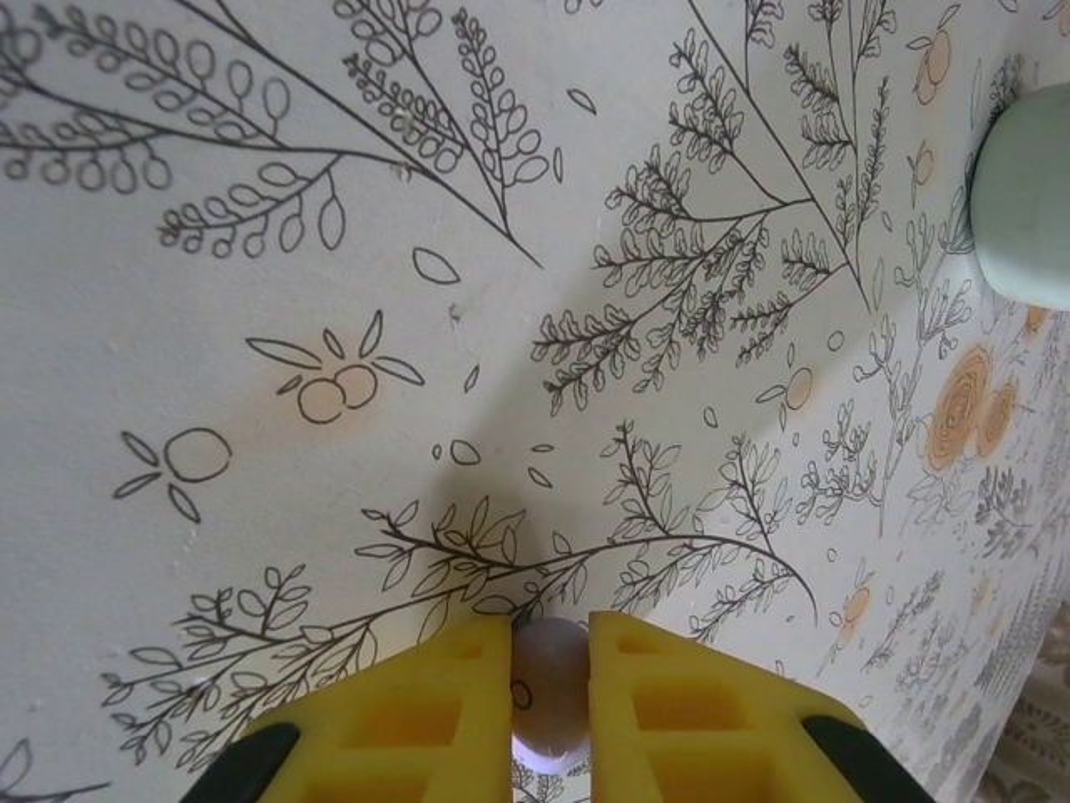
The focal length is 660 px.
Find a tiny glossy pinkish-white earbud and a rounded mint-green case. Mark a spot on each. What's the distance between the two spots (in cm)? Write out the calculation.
Tiny glossy pinkish-white earbud: at (547, 695), depth ≈ 8.8 cm
Rounded mint-green case: at (1029, 193), depth ≈ 14.3 cm
Difference in the image plane ≈ 13.8 cm
Depth difference = 14.3 - 8.8 = 5.5 cm
Total distance = √(difference in the image plane² + depth difference²) = √(13.8² + 5.5²) = 14.9 cm
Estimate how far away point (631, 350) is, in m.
0.096
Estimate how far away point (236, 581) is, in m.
0.068
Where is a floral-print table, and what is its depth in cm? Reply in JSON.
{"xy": [335, 251], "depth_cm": 6.5}
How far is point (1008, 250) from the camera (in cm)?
14.9
